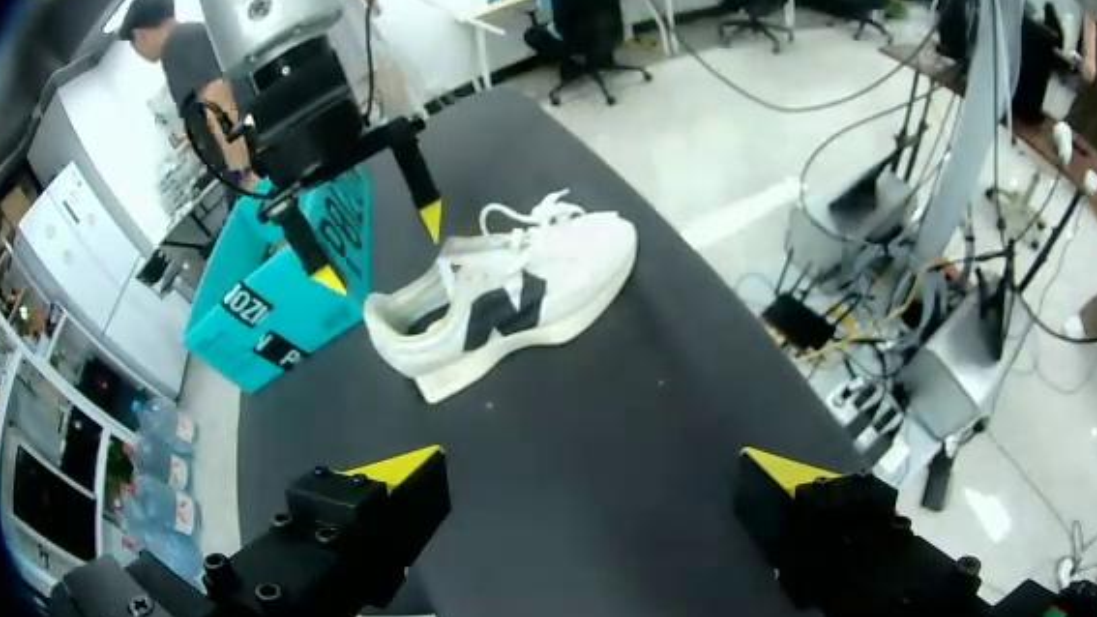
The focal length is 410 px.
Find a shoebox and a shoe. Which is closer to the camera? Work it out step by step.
Shoebox: pixel (260, 316), depth ≈ 40.0 cm
Shoe: pixel (498, 296), depth ≈ 36.2 cm
Depths: 36.2 < 40.0
Closer to the camera: shoe
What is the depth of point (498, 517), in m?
0.31
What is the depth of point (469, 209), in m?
0.59
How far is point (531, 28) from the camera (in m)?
2.36
